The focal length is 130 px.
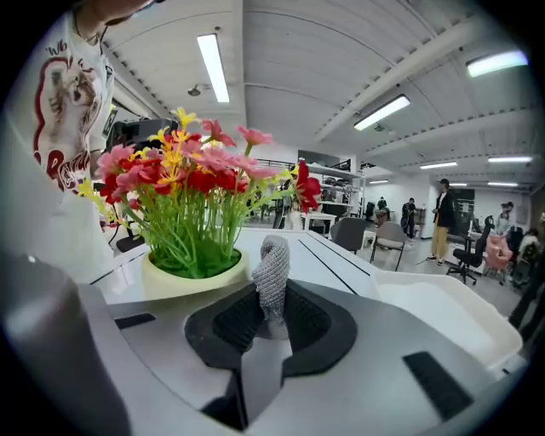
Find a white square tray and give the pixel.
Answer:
[443, 311]

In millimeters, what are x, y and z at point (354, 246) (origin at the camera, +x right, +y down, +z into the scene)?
(988, 377, 1421)

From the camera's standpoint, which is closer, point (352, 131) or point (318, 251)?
point (318, 251)

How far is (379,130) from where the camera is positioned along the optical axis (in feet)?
5.997

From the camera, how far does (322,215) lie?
2.125 meters

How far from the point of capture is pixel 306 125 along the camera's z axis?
9.238 feet

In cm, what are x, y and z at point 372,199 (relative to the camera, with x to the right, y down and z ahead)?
(413.5, -70.2, 464.9)

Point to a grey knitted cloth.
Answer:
[272, 275]

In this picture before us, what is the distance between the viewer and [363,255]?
94.31 inches

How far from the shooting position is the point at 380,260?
2.109 m

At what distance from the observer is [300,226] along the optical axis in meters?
2.278

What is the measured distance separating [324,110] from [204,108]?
8.533 feet

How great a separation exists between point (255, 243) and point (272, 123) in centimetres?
347.4

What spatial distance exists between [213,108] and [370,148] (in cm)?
456.4

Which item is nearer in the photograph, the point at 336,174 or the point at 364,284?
the point at 364,284

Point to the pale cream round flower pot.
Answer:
(192, 277)

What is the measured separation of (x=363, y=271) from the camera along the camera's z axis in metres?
0.245

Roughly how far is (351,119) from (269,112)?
1826 mm

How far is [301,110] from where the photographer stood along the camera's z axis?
223.6 centimetres

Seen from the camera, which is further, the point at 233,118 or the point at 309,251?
the point at 233,118
